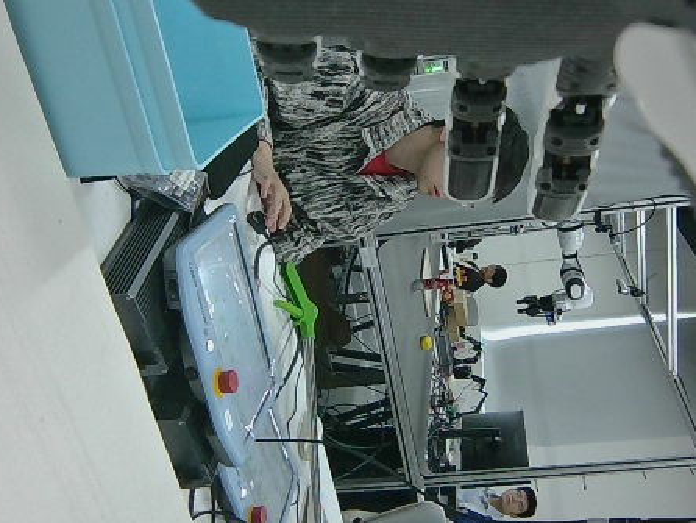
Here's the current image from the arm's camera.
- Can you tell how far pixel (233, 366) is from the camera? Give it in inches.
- Somewhere near 37.2 in.
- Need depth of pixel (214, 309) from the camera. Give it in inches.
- Looks like 35.6 in.
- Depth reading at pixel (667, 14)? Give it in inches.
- Somewhere near 3.1 in.
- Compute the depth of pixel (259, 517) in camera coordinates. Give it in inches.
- The camera is 42.5 in from pixel (259, 517).
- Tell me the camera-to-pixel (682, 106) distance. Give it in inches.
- The depth is 3.3 in.
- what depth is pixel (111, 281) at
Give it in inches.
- It's roughly 31.7 in from the lens.
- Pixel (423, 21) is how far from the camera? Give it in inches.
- Looks like 3.7 in.
